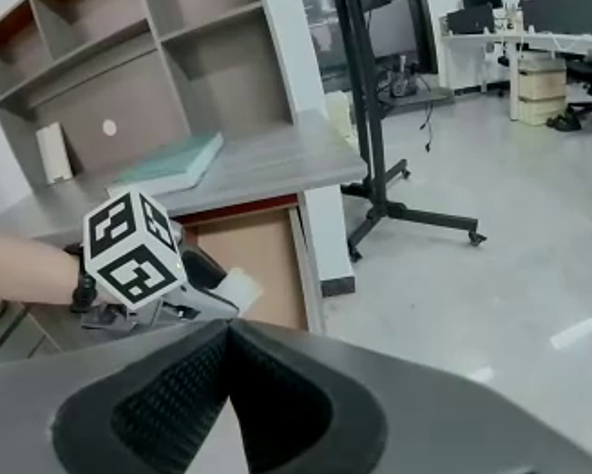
measured depth of the spot at (x=326, y=13) = 2586mm
Euclidean the spot at (x=326, y=13)–the spot at (x=462, y=161) = 2355mm
the spot at (x=172, y=232) depth from viewpoint = 262mm
nearer to lens (the spot at (x=125, y=8) / the spot at (x=189, y=297)) = the spot at (x=189, y=297)
farther from camera (the spot at (x=458, y=82) vs the spot at (x=462, y=161)) = the spot at (x=458, y=82)
camera-to-spot at (x=145, y=129) distance = 674mm
